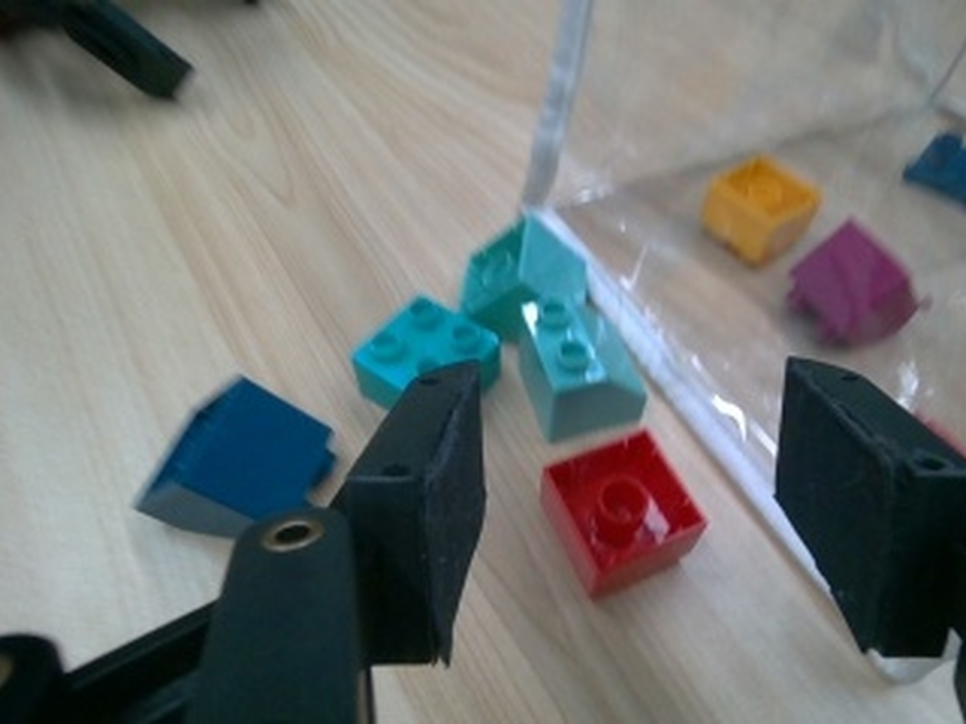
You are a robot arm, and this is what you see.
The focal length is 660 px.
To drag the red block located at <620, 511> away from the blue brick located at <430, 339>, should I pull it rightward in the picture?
yes
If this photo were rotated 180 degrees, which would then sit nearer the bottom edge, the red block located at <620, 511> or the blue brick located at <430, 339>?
the blue brick
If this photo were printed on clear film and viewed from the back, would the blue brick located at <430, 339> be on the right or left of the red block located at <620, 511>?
right
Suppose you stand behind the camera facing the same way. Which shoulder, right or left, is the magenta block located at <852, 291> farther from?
left
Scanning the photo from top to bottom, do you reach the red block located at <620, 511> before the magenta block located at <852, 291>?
no
